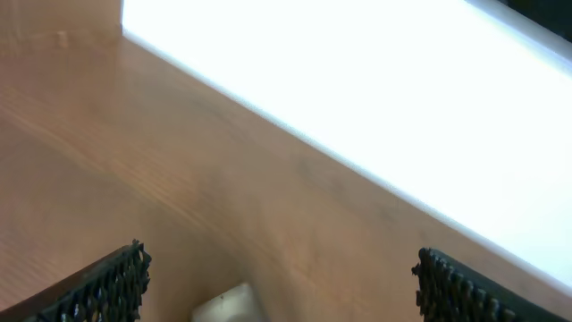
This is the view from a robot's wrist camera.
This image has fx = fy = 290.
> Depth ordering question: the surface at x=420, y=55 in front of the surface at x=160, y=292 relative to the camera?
nope
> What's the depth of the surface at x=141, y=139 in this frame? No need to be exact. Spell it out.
forty-five centimetres
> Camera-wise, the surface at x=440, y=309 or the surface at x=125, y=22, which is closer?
the surface at x=440, y=309
